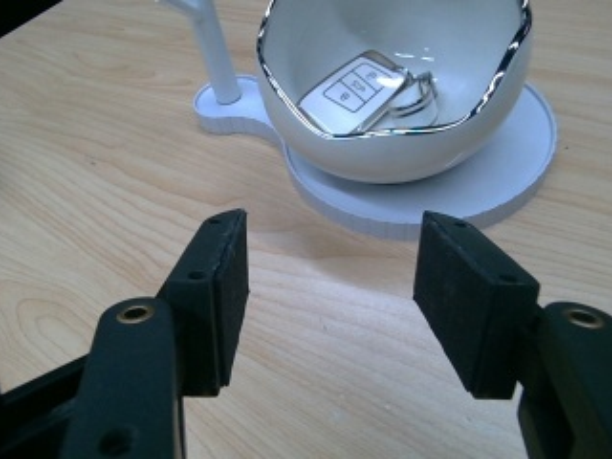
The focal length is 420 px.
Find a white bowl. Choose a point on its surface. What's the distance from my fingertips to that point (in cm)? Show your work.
Where the fingertips would meet: at (332, 253), depth ≈ 11.2 cm
White bowl: at (461, 41), depth ≈ 23.4 cm
Forward = object depth - fingertip depth = 23.4 - 11.2 = 12.2 cm
Right of the fingertips ≈ 8.3 cm
Down from the fingertips ≈ -11.3 cm
Distance = √(forward² + right² + down²) = √(12.2² + 8.3² + (-11.3)²) = 18.6 cm
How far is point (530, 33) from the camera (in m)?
0.185
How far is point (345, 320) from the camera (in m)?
0.208
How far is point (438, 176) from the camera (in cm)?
23.7
